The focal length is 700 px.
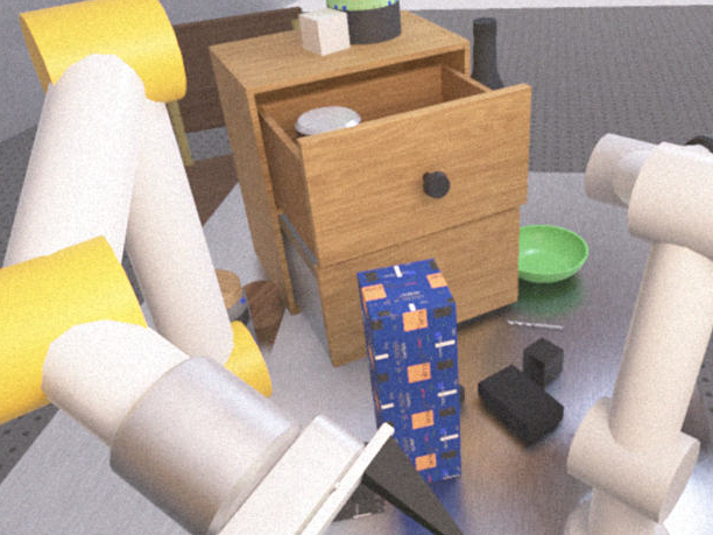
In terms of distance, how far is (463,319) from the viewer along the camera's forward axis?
84.0cm

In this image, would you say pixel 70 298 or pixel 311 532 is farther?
pixel 70 298

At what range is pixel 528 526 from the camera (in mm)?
611

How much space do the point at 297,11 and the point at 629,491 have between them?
175.3cm

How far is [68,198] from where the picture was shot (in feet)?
1.168

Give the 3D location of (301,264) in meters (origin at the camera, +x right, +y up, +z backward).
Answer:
(-0.063, 0.004, -0.805)

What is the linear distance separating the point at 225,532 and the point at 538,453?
0.456 meters

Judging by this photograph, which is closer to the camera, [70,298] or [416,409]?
[70,298]

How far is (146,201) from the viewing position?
0.460 meters

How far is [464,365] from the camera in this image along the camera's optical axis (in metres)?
0.791

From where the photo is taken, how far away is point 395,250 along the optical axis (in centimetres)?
74.8

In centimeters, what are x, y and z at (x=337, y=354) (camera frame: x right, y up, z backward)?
(-2.1, -9.8, -78.9)

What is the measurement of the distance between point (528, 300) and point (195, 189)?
129.4 centimetres

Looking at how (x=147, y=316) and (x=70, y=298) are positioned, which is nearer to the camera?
(x=70, y=298)

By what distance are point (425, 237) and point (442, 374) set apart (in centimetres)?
20.7

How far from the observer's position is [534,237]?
95.8 centimetres

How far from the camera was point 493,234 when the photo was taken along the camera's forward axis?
0.791 meters
